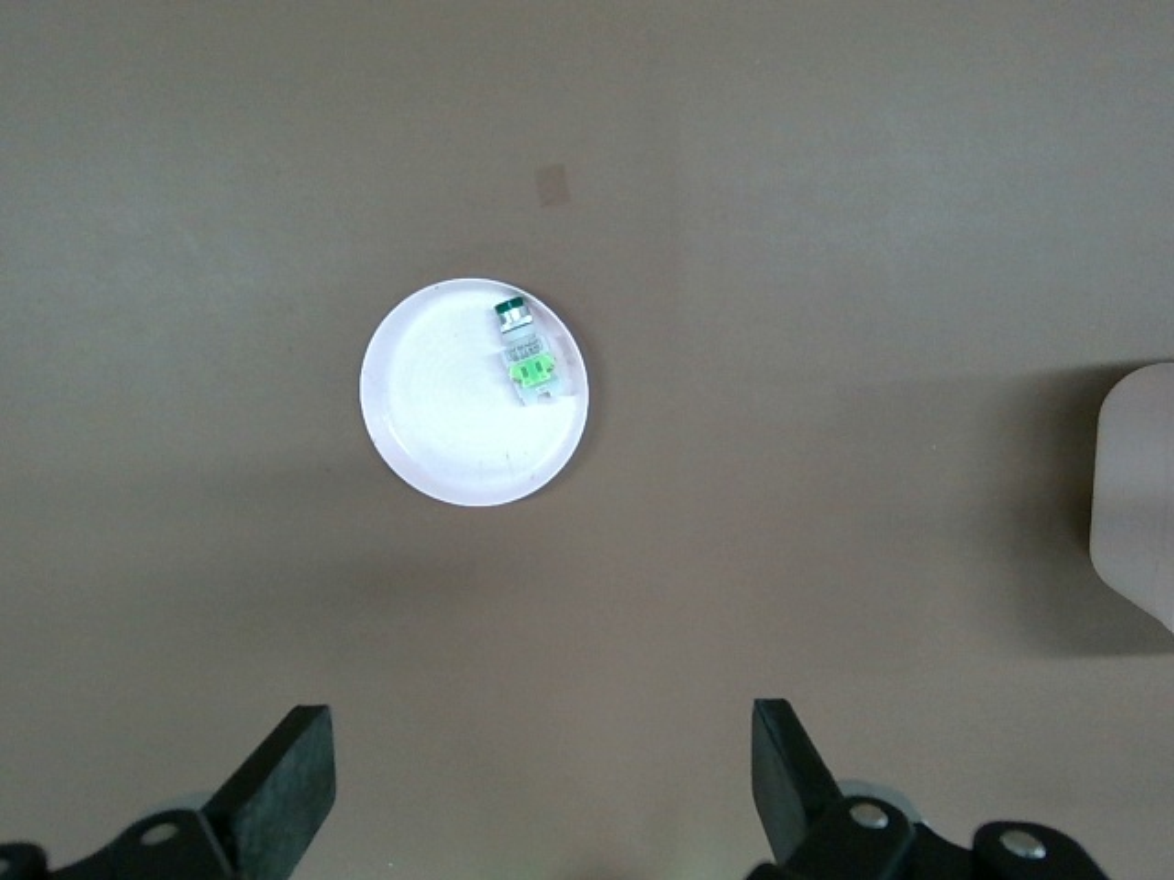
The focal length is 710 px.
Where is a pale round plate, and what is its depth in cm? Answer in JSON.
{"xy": [450, 426], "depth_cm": 59.6}
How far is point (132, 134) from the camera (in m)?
0.56
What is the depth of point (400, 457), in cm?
59.6
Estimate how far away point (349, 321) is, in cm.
58.4
